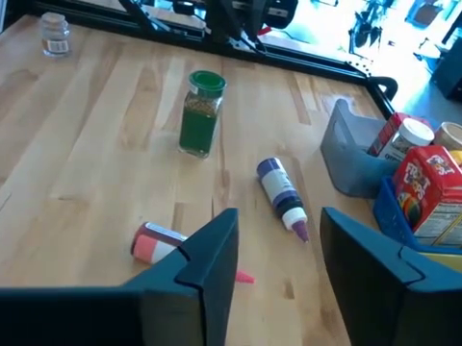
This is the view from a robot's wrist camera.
**Question:** A robot computes the horizontal offset from the green-capped spice jar to the lid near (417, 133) in image pixels, with x increasing rightward. Is that offset positive or negative?
**Answer:** positive

**Question:** Which side of the green-capped spice jar, left or right in the camera view, faces away from the lid?
**Answer:** left

